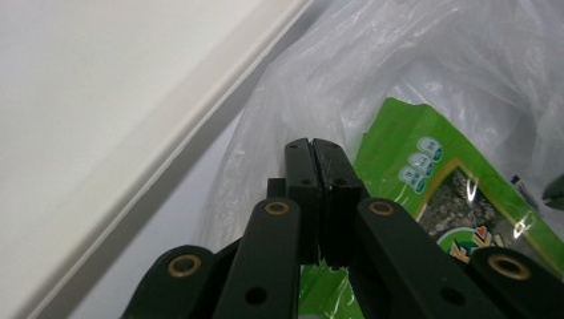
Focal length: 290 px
Is the green packet at column 431, row 174 in excess of 0.25m from the lens? Answer in JSON. -> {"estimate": false}
Who is nearer to the camera, the spot at column 192, row 64 or the spot at column 210, row 186? Answer in JSON. -> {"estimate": "spot at column 210, row 186"}
Please tell me the depth of the spot at column 64, row 43 as seen from the camera. Answer in m. Roughly is fine. Answer in JSON. -> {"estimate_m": 0.11}
Measure the spot at column 192, row 64 to the green packet at column 431, row 174, straight line. Answer in m. Roughly is fine. Answer in JSON. -> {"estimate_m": 0.12}
Depth-wise, how much farther is the spot at column 303, row 49 than the spot at column 322, row 152 in m? Roughly is fine. Answer in JSON. -> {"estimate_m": 0.04}
What is the true 3D distance from the spot at column 303, row 49 to the spot at column 210, row 186 in m? Roughly is fine. Answer in JSON. -> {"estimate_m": 0.08}
which is deeper the spot at column 527, row 160 or the spot at column 33, row 53
Answer in JSON. -> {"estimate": "spot at column 527, row 160"}
What is the direct line distance between the spot at column 322, row 152 and the spot at column 33, row 53 in m? Roughly is fine. Answer in JSON. -> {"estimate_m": 0.12}
